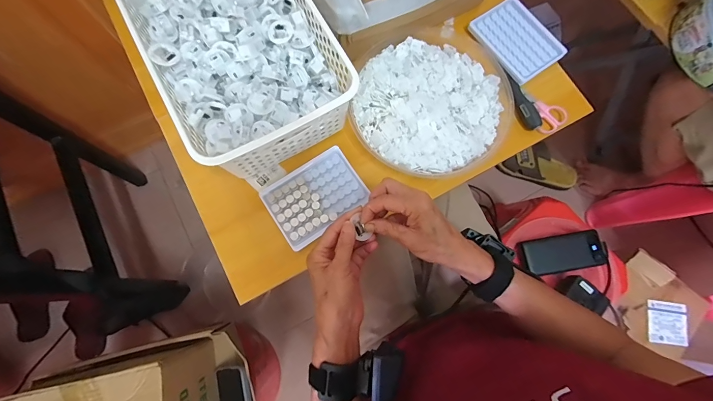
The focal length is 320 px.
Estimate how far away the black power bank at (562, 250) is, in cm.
66.7
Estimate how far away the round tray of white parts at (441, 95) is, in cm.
48.8
